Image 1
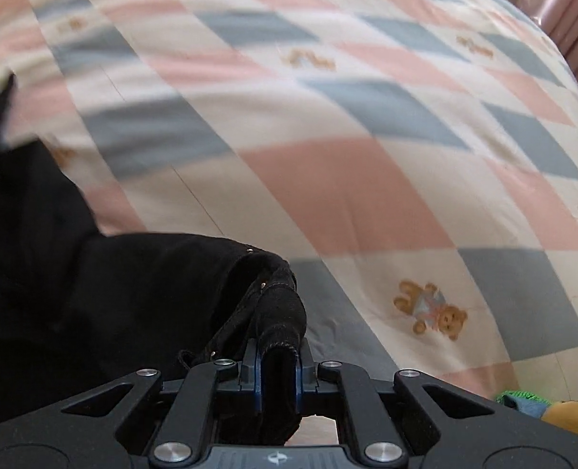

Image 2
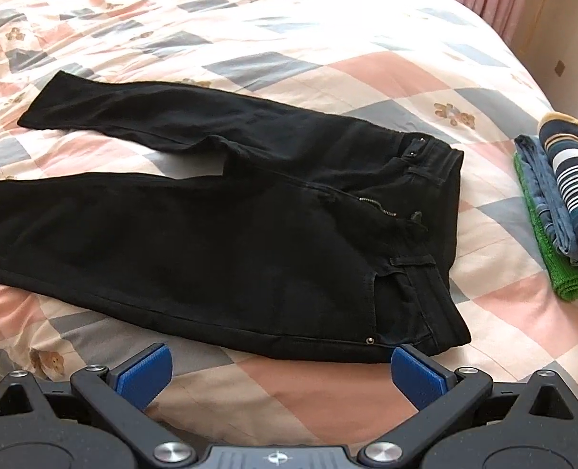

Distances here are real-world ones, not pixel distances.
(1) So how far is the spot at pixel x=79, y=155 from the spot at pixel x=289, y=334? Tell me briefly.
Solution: Around 43.4 cm, point to point.
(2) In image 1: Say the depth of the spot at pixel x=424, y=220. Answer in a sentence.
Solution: I'd estimate 32.9 cm.
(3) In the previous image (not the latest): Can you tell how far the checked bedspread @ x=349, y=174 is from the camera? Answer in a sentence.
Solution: That's 33.9 cm.
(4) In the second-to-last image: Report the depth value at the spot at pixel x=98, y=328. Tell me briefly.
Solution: Close to 19.0 cm.
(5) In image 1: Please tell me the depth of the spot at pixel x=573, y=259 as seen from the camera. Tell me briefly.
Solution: Approximately 34.6 cm.
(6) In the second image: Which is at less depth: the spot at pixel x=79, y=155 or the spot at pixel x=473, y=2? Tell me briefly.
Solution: Closer: the spot at pixel x=79, y=155
